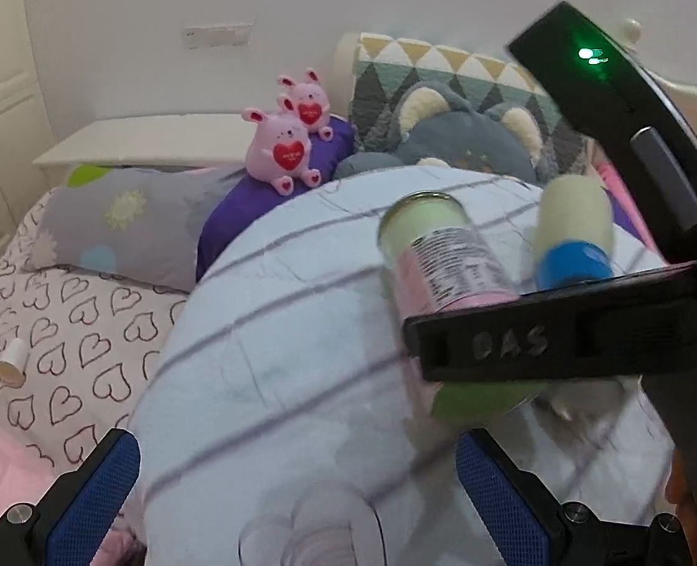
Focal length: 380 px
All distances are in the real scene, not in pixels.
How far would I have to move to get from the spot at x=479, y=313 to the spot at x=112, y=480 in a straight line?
approx. 0.110 m
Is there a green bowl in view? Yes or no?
no
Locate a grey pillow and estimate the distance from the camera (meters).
x=117, y=223, 0.812 m
